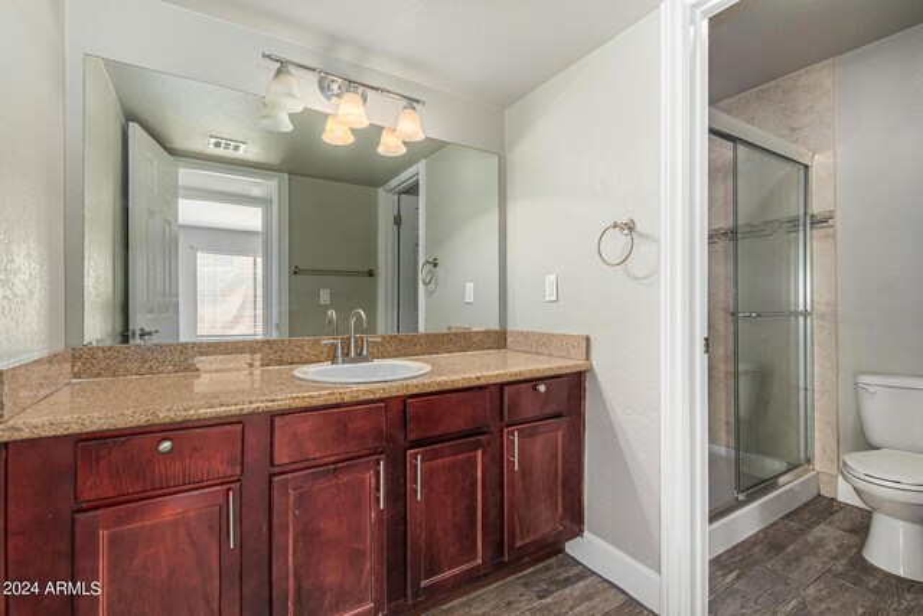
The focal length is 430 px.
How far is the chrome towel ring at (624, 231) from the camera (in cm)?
165.2
